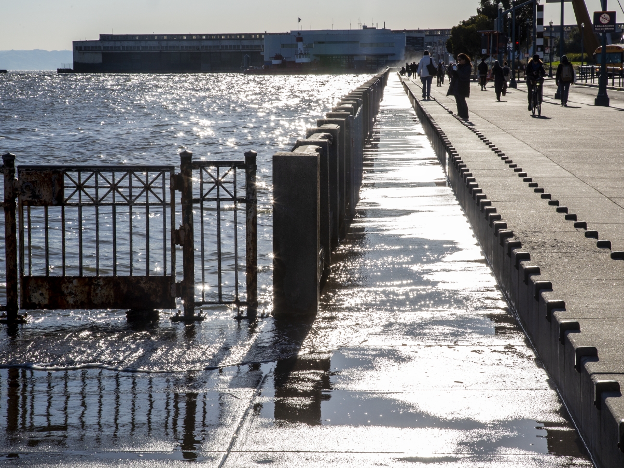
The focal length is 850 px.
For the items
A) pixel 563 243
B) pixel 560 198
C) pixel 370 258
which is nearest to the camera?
pixel 563 243

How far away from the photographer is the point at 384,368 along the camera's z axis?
16.2ft

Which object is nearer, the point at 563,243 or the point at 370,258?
the point at 563,243

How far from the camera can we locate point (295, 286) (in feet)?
20.1

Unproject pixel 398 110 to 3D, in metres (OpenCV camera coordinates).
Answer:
(3.76, -5.40, 36.88)

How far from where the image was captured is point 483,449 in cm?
379

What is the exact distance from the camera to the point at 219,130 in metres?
51.4

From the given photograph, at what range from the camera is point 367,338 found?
18.2 ft

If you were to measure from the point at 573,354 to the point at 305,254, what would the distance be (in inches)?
91.9

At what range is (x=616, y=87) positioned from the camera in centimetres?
5256

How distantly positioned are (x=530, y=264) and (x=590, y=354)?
1.91 metres

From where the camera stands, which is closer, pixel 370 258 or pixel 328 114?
pixel 370 258

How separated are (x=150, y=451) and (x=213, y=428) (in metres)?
0.36

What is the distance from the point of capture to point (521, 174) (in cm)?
1133

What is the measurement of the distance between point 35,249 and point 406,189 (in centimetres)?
596

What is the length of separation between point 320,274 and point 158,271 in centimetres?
518

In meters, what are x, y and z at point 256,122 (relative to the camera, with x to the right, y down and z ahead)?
(-3.85, -7.75, 58.61)

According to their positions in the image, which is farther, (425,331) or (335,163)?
(335,163)

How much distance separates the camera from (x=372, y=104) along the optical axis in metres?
27.2

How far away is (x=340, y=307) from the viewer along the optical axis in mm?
6390

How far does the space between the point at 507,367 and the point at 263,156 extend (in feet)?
83.3

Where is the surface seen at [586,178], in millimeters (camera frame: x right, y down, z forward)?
(4060, -824, 12490)

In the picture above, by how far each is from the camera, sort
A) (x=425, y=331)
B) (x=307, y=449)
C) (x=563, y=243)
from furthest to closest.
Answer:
(x=563, y=243)
(x=425, y=331)
(x=307, y=449)
